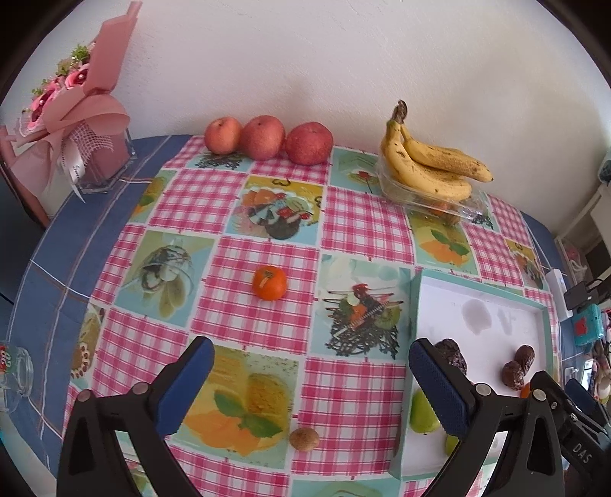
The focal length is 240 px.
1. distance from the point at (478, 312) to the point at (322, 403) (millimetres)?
They're about 229 millimetres apart.
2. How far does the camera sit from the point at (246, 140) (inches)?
About 12.4 inches.
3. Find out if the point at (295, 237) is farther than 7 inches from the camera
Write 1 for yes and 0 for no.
1
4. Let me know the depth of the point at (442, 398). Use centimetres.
I'd estimate 6.9 centimetres.
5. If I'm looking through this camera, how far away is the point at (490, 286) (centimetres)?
I'd estimate 23.7 centimetres.
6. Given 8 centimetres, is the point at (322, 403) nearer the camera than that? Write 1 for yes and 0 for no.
0
